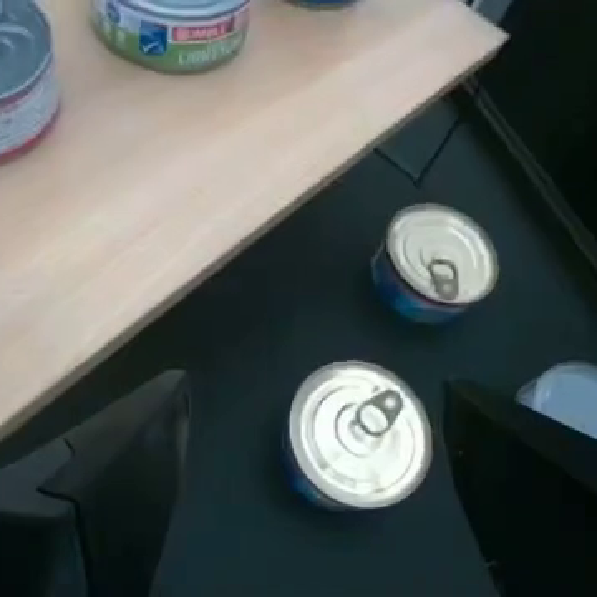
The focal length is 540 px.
The gold-topped can at pixel (362, 433) — how much sideways and how much up or down to line up? Report lengths in inches. Round it. Number only. Positive means left and down.

[-2, 5]

How far away along the pointing direction is the gold-topped can at pixel (362, 433) from the gripper fingertips? Report lengths in inches. Round it. Number only.

7

